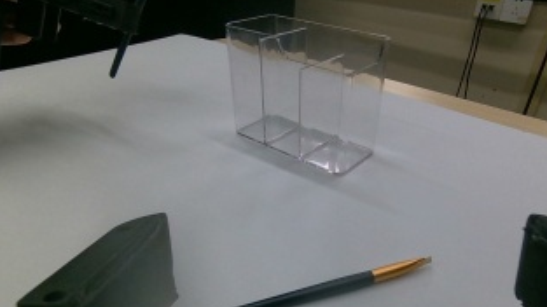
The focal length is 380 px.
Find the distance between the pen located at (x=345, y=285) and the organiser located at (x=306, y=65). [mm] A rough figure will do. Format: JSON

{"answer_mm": 162}

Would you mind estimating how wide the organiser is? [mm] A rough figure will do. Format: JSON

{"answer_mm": 131}

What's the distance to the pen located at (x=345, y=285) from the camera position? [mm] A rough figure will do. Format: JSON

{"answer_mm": 214}

